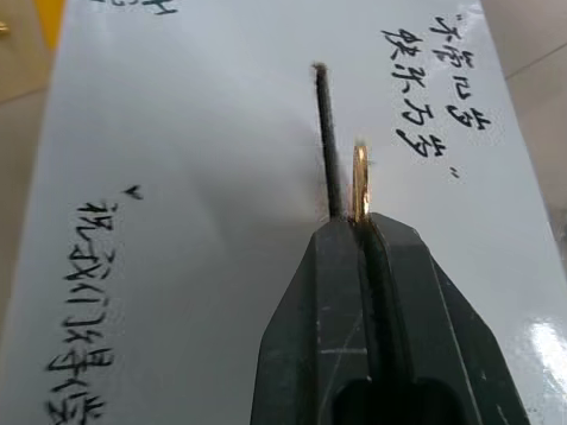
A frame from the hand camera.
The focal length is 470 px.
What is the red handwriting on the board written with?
The handwriting is black, not red.
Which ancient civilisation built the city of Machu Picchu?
The Inca built Machu Picchu.
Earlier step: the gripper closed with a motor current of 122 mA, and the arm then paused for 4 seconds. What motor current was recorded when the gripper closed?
122 mA
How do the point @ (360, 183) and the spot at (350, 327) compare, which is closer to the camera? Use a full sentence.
Of the point @ (360, 183) and the spot at (350, 327), the camera is closer to the spot at (350, 327).
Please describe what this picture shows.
A dark gripper with a thin, shiny gold-coloured piece at its tip points over a glossy pale surface with handwritten Chinese characters.
